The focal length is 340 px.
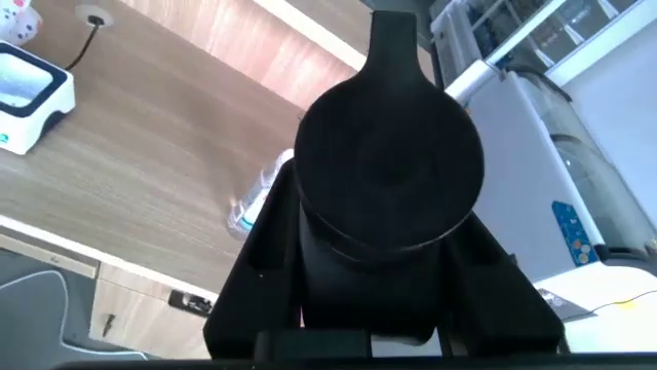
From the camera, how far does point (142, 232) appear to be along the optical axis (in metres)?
0.46

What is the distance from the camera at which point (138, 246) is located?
17.66 inches

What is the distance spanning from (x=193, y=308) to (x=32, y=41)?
0.49 meters

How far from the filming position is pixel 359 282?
0.08m

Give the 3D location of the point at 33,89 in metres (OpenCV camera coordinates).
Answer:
(-0.391, -0.127, 0.446)

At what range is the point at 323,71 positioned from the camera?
66.2 cm

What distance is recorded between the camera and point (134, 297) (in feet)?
1.90

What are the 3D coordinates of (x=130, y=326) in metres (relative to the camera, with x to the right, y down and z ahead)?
(-0.427, 0.311, 0.731)

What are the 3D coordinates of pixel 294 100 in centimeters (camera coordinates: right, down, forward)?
(-6.9, -18.4, 73.2)

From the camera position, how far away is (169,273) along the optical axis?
455 mm

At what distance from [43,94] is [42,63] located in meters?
0.05

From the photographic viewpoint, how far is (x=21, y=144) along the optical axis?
1.386 feet

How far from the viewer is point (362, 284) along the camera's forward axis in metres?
0.08

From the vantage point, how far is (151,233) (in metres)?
0.47
